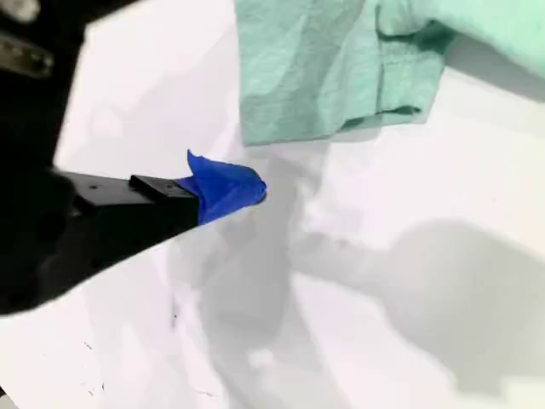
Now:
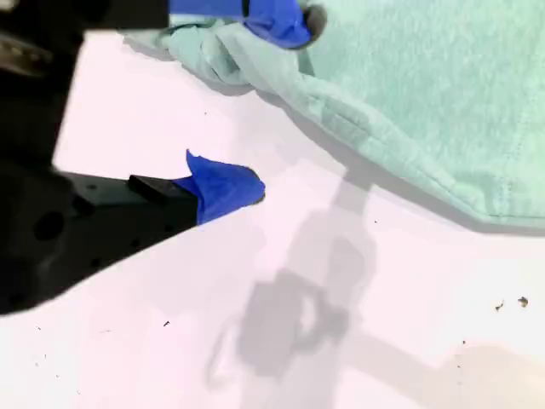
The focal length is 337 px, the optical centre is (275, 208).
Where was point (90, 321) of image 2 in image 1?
[176, 361]
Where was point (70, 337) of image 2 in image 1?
[144, 373]
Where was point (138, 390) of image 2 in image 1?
out of view
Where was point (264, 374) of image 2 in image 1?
out of view
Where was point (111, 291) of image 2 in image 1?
[210, 327]
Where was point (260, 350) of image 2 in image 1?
out of view
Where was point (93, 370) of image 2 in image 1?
out of view
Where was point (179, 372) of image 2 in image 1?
out of view
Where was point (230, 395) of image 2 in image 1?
out of view
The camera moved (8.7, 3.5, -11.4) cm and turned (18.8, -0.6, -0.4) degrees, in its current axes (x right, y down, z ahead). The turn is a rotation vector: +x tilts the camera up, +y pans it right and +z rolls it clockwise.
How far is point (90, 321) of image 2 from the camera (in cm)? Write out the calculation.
Same point in image 1: (176, 361)
Lens distortion: small
With the camera's turn undone = (176, 361) rotated by (-18.8, 0.6, 0.4) degrees = (154, 523)
Disparity in y = 523 - 321 = 202 px
Pixels from centre = 523 - 208 = 315 px
Depth = (focal length * move down - pixels from centre * move ahead) / disparity = (337 * 3.5 - 315 * (-11.4)) / 202 = (1179.5 - (-3591)) / 202 = 4770.5 / 202 = 23.6 cm
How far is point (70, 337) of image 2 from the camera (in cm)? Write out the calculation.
Same point in image 1: (144, 373)
Lens distortion: small
With the camera's turn undone = (144, 373) rotated by (-18.8, 0.6, 0.4) degrees = (112, 541)
Disparity in y = 541 - 337 = 204 px
Pixels from centre = 541 - 208 = 333 px
Depth = (focal length * move down - pixels from centre * move ahead) / disparity = (337 * 3.5 - 333 * (-11.4)) / 204 = (1179.5 - (-3796.2)) / 204 = 4975.7 / 204 = 24.4 cm
